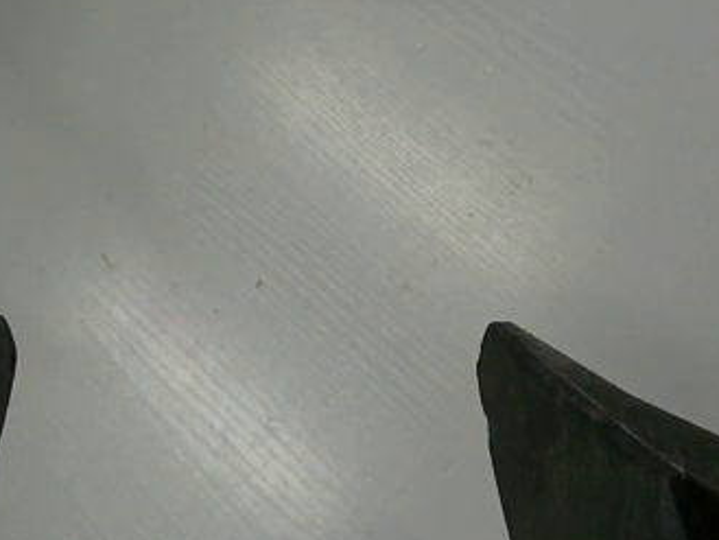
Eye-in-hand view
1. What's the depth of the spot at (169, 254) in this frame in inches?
14.8 inches
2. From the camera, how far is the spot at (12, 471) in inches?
15.0 inches
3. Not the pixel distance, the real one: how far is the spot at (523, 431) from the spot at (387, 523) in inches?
8.7 inches
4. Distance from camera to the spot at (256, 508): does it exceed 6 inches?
yes
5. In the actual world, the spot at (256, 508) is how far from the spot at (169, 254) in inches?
4.5 inches
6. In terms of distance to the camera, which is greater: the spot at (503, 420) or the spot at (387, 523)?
the spot at (387, 523)
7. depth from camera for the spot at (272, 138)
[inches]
14.6 inches
